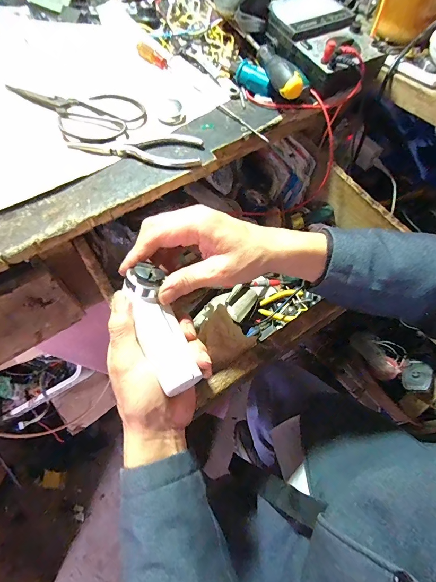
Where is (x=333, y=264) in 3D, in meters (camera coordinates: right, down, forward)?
(0.116, -0.027, 0.309)

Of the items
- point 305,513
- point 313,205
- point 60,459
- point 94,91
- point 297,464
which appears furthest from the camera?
point 60,459

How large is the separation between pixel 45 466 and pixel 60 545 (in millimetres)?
203

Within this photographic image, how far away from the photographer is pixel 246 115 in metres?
0.40

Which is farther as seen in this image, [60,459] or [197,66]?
[60,459]

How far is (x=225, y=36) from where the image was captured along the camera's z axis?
446 millimetres

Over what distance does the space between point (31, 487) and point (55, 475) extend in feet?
0.20

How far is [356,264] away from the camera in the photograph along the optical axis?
31.2 cm

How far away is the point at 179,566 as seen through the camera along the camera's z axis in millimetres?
233

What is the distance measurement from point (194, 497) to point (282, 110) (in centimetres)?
45.2

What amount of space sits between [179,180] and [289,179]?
0.821ft

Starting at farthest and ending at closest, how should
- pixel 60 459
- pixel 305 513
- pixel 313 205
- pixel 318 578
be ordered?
pixel 60 459, pixel 313 205, pixel 305 513, pixel 318 578

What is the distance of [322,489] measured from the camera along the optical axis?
391mm

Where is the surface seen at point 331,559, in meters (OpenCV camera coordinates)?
(0.094, 0.222, 0.253)

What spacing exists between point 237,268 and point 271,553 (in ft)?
1.18

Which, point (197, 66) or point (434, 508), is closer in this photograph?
point (434, 508)

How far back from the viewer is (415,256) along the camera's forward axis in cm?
31.3

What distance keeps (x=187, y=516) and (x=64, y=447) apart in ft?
2.77

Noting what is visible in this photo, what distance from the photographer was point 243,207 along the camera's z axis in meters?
0.52

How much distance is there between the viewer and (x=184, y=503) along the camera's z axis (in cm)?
25.7

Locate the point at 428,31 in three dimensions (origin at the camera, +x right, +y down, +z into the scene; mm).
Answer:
(278, -343, 406)

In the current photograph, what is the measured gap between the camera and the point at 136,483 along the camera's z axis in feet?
0.81

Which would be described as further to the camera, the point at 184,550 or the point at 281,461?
the point at 281,461
